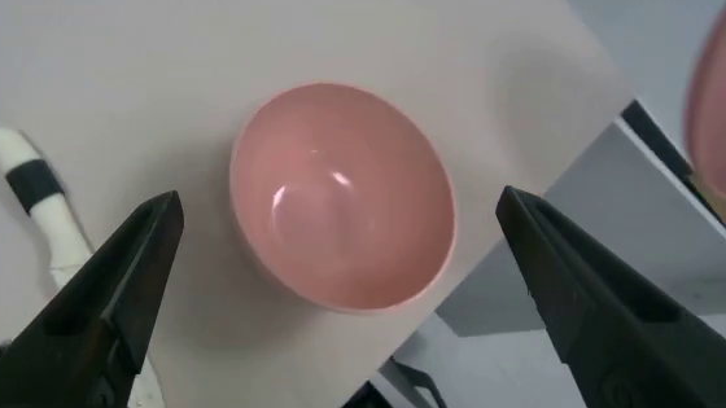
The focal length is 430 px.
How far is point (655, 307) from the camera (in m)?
0.081
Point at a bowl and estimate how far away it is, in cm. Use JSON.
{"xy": [344, 197], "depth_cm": 32.2}
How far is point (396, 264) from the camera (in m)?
0.284
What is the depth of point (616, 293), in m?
0.086
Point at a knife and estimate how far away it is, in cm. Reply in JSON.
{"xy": [40, 206], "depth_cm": 24.5}
